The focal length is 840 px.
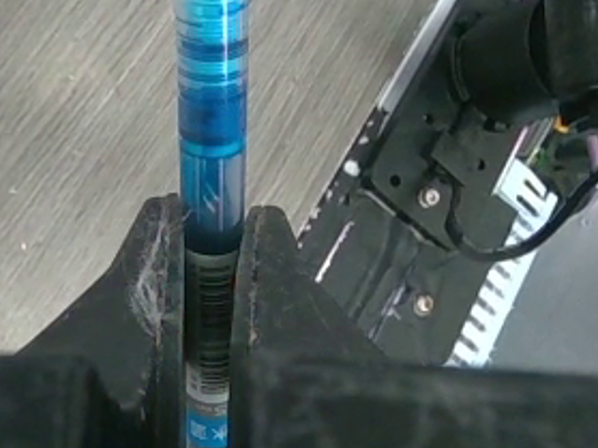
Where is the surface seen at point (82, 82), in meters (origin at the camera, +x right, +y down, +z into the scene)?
(-0.096, -0.063, 0.363)

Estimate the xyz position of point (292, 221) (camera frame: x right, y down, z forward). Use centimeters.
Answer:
(-0.4, -0.2, 41.4)

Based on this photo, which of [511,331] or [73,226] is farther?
[511,331]

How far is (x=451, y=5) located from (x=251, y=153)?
0.506 ft

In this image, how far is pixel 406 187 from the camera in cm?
43.9

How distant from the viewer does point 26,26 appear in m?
0.351

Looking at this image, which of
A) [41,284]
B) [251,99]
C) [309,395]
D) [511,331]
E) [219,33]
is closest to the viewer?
[309,395]

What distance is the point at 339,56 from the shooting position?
1.414 ft

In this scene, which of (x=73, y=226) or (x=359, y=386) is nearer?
(x=359, y=386)

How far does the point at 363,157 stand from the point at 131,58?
131 mm

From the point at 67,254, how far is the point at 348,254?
14.2cm

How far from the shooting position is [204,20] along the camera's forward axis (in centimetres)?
10.6

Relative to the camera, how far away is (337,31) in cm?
43.1

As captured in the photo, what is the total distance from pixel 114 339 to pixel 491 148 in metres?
0.401

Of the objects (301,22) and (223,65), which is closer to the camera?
(223,65)

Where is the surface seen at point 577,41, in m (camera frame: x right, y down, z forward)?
(0.115, -0.076, 0.352)

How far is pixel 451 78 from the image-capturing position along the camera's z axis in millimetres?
448

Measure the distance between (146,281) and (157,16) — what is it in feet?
0.984

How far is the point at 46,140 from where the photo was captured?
355mm

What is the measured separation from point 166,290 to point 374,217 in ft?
1.109

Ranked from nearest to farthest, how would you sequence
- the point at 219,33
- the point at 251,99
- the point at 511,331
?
the point at 219,33
the point at 251,99
the point at 511,331

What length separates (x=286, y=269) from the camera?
0.112 meters

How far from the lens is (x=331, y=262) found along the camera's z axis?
0.424 m
